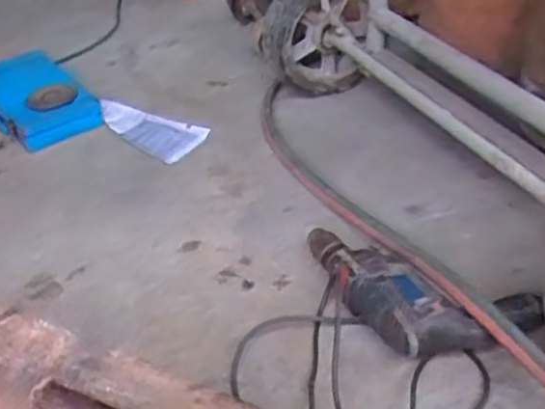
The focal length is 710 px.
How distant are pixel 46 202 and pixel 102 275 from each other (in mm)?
223

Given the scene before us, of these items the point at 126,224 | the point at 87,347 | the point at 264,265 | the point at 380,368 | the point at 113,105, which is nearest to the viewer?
the point at 87,347

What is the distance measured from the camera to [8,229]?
3.573ft

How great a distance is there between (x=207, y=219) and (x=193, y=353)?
0.872ft

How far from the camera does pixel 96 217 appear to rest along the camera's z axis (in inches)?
43.17

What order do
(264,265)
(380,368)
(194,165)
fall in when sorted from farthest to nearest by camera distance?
(194,165) > (264,265) > (380,368)

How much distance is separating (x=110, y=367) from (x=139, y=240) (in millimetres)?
407

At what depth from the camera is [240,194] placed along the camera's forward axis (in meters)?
1.118

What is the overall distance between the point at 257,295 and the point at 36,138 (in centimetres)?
56.5

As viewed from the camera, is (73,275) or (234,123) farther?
(234,123)

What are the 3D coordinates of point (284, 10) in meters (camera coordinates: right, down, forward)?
(0.020, -0.338, 1.243)

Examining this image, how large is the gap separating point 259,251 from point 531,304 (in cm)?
35.7

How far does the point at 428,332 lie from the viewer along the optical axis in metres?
0.791

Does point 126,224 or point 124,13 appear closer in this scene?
point 126,224

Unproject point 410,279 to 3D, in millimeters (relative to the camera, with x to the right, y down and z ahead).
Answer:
(163, 89, 855)

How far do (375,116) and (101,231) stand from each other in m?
0.532

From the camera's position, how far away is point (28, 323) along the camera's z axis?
709 mm

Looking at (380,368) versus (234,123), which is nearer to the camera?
(380,368)

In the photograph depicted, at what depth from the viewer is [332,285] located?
884 mm

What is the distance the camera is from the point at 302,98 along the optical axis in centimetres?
132.2

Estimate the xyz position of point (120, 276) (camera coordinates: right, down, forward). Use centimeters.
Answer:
(-21.2, 10.0, 98.5)

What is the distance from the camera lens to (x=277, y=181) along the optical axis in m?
1.140

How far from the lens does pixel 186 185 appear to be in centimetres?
114.8
